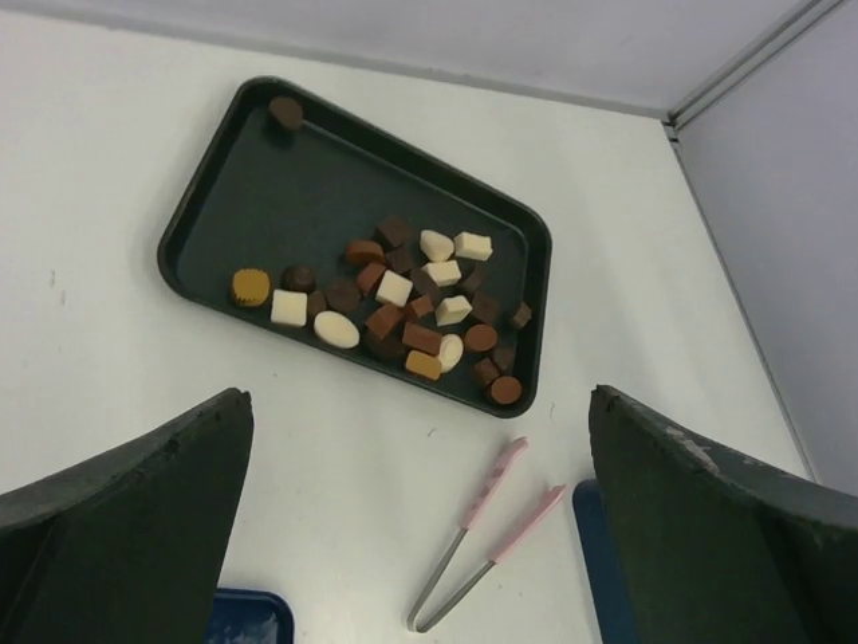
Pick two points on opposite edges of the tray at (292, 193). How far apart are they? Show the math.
Physical size ≈ 34.1 cm
Opposite edges: (196, 171), (542, 333)
Size in pixels = √((542 - 196)² + (333 - 171)²) = 382 px
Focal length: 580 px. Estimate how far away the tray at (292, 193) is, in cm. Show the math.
Distance = focal length × physical size / size in pixels = 580 × 34.1 / 382 = 51.8 cm
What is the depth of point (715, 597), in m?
0.08
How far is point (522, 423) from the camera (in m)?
0.54
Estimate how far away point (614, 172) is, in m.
0.76
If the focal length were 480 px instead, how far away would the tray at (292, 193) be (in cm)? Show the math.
Distance = focal length × physical size / size in pixels = 480 × 34.1 / 382 = 42.8 cm
